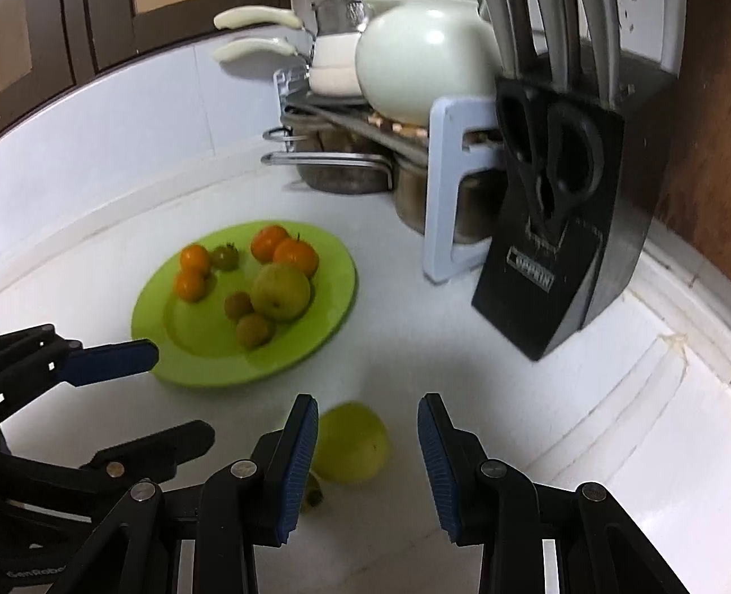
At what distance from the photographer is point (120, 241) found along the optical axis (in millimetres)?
430

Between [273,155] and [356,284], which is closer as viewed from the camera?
[356,284]

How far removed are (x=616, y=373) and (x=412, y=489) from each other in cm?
19.7

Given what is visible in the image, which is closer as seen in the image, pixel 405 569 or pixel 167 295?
pixel 405 569

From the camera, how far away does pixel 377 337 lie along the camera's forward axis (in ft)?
0.917

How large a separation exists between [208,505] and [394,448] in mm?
166

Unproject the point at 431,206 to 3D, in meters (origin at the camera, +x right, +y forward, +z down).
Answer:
(0.050, 0.255, -0.069)

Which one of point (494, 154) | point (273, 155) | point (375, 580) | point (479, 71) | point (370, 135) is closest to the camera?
point (375, 580)

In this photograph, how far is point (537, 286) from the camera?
0.225 metres

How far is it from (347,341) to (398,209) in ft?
0.631

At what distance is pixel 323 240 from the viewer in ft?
1.144

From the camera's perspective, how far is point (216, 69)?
0.426 meters

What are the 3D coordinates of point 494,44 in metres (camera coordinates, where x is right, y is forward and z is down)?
(0.097, 0.199, -0.193)

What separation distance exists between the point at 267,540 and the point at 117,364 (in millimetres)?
132

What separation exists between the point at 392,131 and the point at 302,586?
0.345m

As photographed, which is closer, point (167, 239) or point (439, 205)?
point (439, 205)

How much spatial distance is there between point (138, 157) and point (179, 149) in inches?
2.88

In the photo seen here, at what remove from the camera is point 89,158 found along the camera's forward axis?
397 mm

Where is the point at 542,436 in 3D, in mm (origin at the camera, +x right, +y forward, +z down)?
(123, 204, 96)

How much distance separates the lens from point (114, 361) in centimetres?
13.9

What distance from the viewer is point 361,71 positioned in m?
0.264

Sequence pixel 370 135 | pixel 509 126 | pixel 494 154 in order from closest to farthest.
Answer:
pixel 509 126
pixel 494 154
pixel 370 135

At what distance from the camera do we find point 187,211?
471 millimetres
